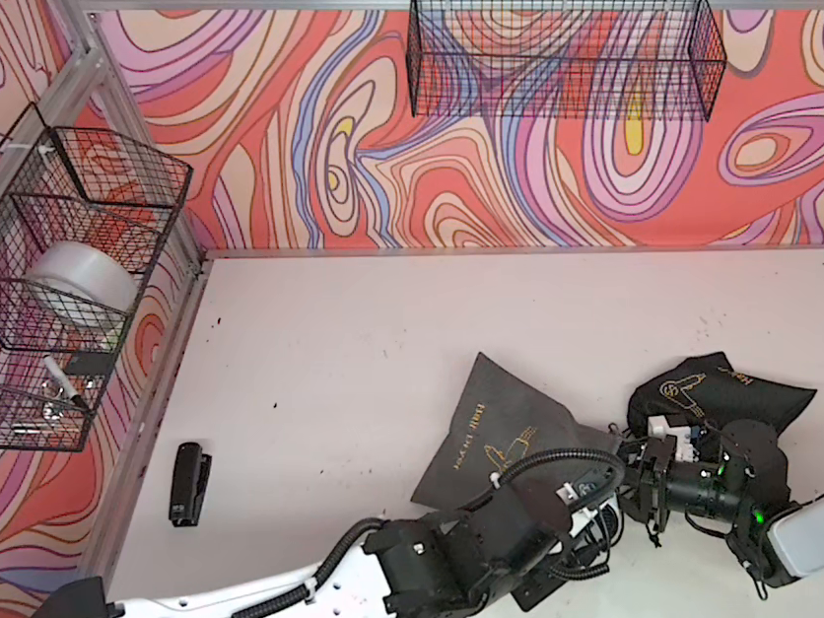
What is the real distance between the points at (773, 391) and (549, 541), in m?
0.511
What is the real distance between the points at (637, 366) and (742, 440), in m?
0.327
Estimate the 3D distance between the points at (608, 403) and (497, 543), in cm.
49.0
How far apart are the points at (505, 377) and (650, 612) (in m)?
0.334
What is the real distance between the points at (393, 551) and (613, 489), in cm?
37.3
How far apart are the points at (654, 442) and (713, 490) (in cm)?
8.4
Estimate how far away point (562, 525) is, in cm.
58.9
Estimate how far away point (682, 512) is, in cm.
81.3
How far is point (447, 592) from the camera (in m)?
0.544
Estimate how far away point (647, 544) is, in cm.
90.4
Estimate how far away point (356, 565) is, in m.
0.537
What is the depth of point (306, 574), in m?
0.509
